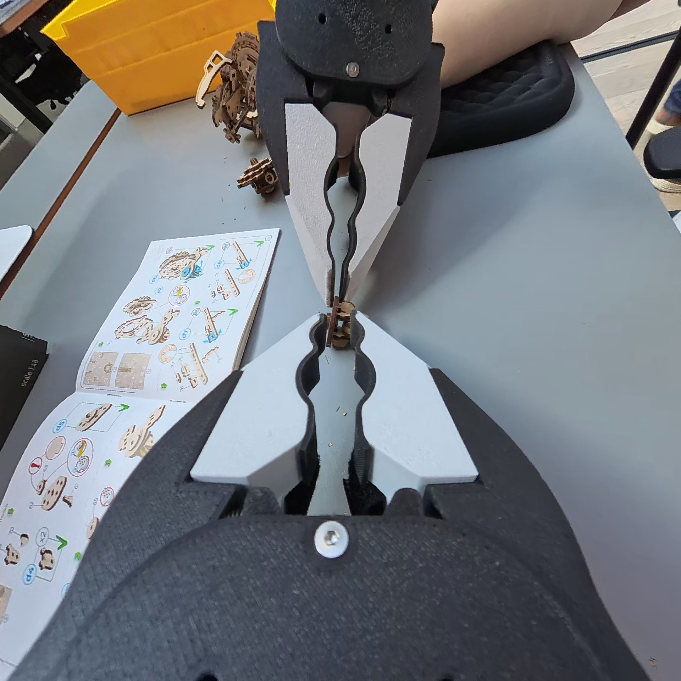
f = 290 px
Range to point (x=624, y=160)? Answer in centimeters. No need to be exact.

19 cm

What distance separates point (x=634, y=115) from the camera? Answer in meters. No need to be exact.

1.12 m

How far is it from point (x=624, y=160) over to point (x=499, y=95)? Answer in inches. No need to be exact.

4 in

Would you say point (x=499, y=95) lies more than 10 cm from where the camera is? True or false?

True

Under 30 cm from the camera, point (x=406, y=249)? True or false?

True

